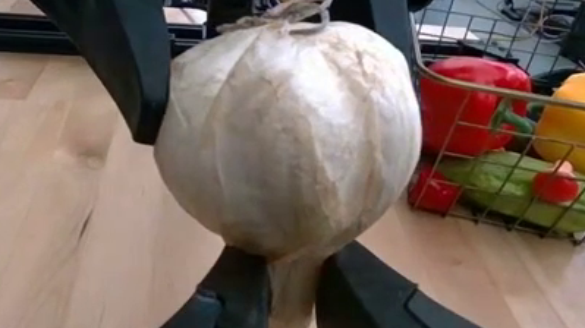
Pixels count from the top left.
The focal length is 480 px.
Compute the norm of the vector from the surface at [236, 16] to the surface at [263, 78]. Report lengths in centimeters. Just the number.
51.5
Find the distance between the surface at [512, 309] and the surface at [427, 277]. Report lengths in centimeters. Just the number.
5.6
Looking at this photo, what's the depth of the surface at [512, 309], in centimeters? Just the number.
33.0
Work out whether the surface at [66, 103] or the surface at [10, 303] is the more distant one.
surface at [66, 103]
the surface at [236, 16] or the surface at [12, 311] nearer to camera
surface at [12, 311]
